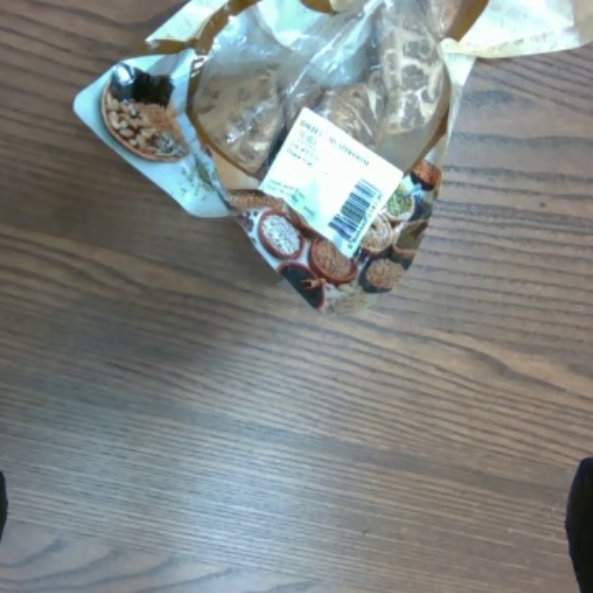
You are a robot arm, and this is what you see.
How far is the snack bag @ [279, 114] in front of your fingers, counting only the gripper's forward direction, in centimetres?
13.7 centimetres ahead.
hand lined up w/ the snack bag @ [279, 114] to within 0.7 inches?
nope
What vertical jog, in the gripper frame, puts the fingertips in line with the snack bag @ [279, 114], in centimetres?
Move 4.6 centimetres up.
